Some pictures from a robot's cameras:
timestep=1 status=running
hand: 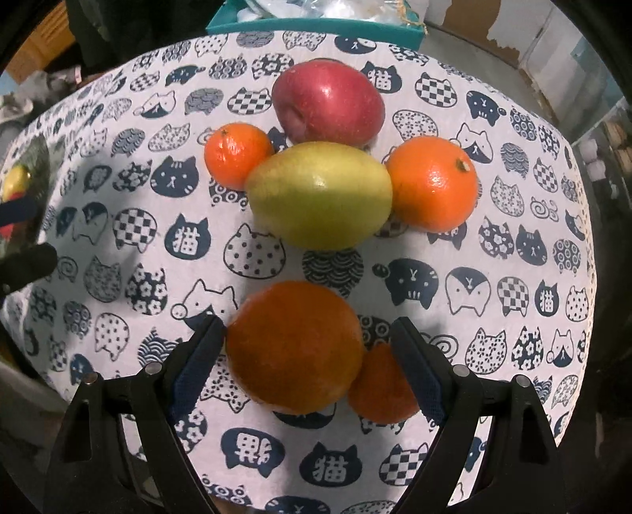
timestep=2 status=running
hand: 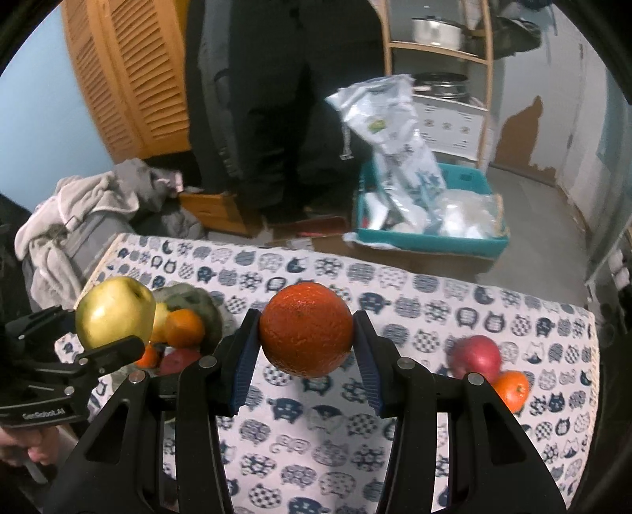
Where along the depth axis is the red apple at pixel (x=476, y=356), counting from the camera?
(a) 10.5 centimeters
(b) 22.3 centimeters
b
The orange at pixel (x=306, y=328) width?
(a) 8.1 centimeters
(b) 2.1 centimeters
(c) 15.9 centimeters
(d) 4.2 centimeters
d
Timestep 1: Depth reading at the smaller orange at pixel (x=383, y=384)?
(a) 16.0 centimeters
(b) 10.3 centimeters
b
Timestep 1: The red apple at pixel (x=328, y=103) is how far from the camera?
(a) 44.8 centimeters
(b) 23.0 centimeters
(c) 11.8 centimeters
c
